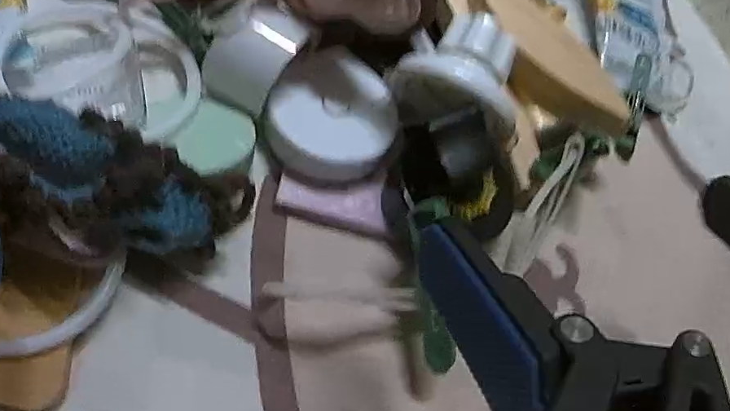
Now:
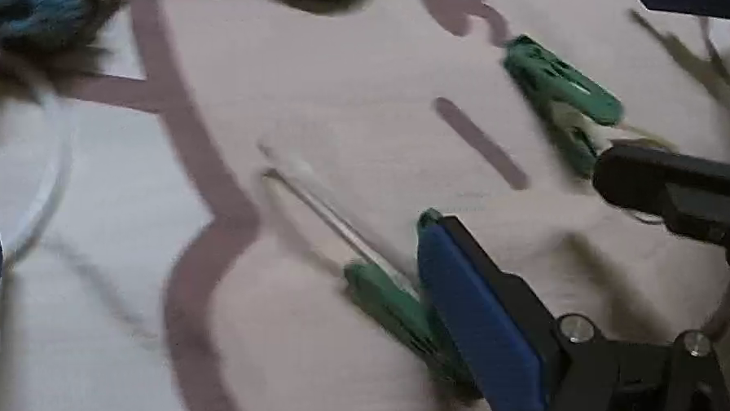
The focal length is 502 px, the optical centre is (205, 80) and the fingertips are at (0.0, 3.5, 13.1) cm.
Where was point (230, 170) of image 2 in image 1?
out of view
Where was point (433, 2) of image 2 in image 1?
[530, 284]
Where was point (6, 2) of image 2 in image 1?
[137, 222]
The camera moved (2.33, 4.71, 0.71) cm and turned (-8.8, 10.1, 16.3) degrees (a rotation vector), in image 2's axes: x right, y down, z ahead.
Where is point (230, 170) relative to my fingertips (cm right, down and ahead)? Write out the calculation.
Same point in image 1: out of view, so can't triangulate
Estimated depth ≈ 13.8 cm
Right of the camera = (x − centre x) × depth / focal length = (230 − 205) × 13.8 / 502 = 0.7 cm
Down from the camera = (y − centre y) × depth / focal length = (170 − 80) × 13.8 / 502 = 2.5 cm
From the fingertips = (right, down, depth) − fingertips = (0.7, 2.5, 13.8) − (0.0, 3.5, 13.1) = (0.7, -1.0, 0.7) cm
Would closing now pinch that exact spot? maybe
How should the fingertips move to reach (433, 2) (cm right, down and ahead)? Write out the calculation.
Same point in image 1: (530, 284)
Lens distortion: too large to triangulate
Estimated depth ≈ 16.4 cm
Right of the camera ≈ 8.1 cm
Down from the camera ≈ -2.8 cm
From the fingertips = (right, down, depth) − fingertips = (8.1, -2.8, 16.4) − (0.0, 3.5, 13.1) = (8.1, -6.3, 3.3) cm
Would closing now pinch that exact spot? no
